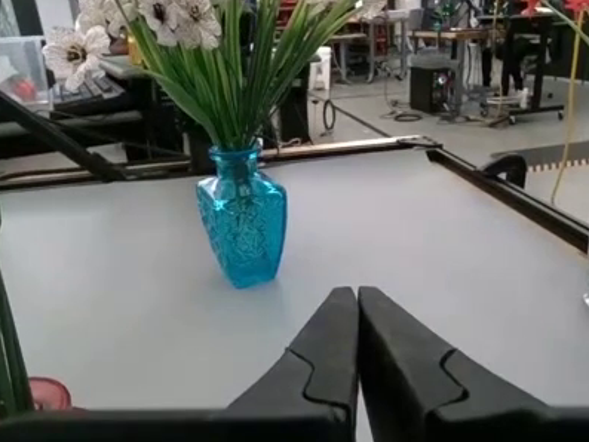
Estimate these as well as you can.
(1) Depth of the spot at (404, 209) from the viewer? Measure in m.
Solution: 0.591 m
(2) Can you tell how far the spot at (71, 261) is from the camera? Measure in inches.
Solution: 20.2 in
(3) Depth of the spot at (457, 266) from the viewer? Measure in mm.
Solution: 453 mm
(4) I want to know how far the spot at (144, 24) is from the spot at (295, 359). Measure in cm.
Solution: 30.2 cm
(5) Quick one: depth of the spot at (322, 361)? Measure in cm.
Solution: 6.8 cm
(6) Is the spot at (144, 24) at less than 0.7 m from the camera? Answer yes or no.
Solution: Yes
